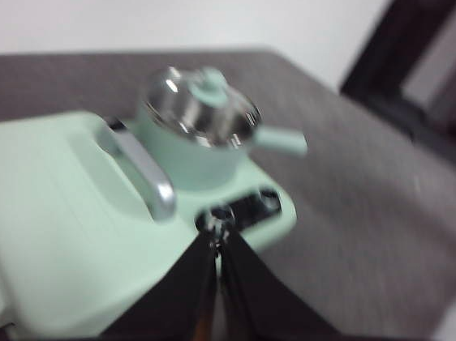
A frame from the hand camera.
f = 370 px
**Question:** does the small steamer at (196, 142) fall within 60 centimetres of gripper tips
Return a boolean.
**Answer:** true

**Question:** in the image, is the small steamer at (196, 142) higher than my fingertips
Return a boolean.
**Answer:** true

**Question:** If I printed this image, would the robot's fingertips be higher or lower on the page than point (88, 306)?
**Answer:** higher

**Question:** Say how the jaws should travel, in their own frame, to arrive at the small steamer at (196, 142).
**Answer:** 2.5 centimetres left, 6.7 centimetres down, 27.6 centimetres forward

